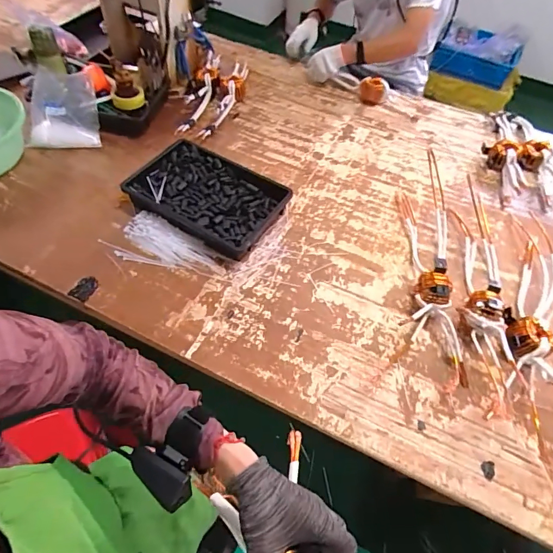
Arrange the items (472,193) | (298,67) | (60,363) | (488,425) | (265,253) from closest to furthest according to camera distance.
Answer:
(60,363)
(488,425)
(265,253)
(472,193)
(298,67)

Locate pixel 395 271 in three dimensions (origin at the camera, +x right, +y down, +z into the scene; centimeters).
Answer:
(28.5, -1.3, 96.6)

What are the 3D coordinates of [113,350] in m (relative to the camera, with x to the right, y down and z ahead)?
(-0.177, 0.080, 0.433)

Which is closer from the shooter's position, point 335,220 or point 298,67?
point 335,220

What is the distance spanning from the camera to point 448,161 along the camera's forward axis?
1219mm

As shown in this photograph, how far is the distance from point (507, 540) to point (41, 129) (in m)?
1.770

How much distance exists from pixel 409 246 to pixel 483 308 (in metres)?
0.253

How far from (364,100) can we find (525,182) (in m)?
0.572

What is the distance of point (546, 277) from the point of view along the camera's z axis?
0.951 meters

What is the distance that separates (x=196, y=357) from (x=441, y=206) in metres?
0.772

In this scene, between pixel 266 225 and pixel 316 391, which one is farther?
pixel 266 225

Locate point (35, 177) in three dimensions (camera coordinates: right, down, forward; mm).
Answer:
(-646, -265, 1061)

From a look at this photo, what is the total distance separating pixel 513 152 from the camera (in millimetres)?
1163

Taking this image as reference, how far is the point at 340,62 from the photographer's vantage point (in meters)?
1.346

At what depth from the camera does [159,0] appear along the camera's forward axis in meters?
1.082

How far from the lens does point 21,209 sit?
1013mm

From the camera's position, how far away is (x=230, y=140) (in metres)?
1.202

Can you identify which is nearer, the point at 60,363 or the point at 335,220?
the point at 60,363

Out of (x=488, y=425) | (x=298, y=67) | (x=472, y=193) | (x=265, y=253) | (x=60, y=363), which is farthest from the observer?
(x=298, y=67)

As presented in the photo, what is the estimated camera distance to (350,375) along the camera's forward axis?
0.804 metres

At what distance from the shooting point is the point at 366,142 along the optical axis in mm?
1256

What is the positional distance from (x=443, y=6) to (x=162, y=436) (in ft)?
5.115

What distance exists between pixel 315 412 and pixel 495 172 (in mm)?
912
